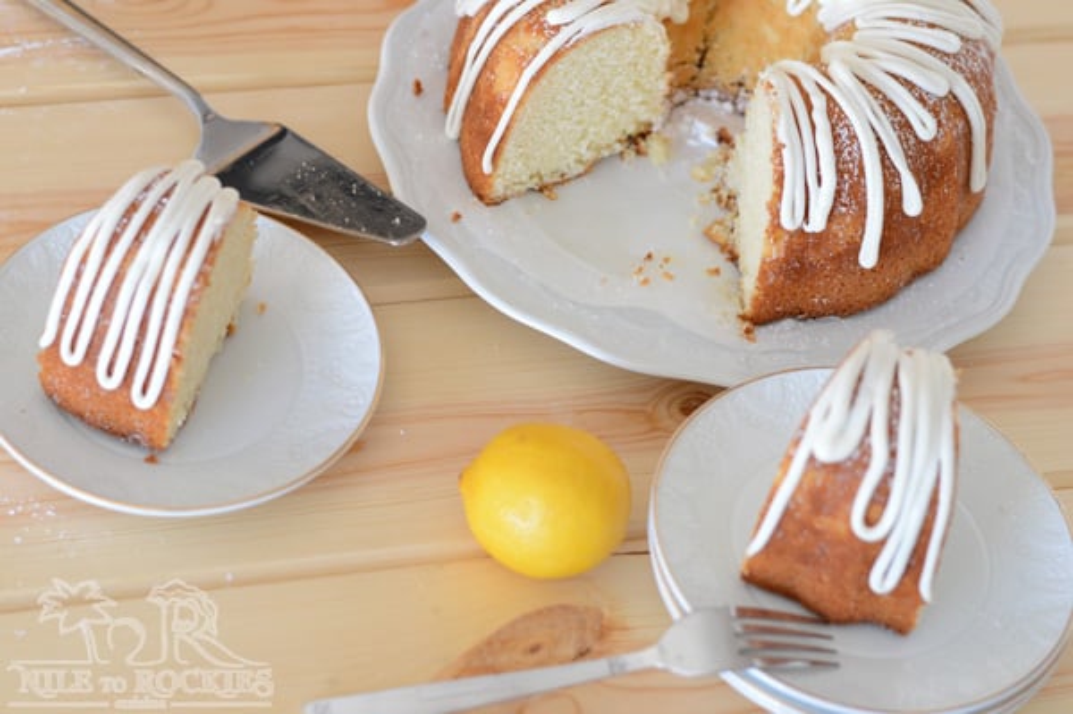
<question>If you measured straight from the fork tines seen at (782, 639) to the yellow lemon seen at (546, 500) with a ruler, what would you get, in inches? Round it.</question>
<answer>4 inches</answer>
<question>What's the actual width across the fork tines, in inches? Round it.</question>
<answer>1 inch</answer>
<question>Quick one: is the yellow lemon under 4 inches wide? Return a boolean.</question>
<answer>True</answer>
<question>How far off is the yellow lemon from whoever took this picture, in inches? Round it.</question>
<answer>32 inches</answer>
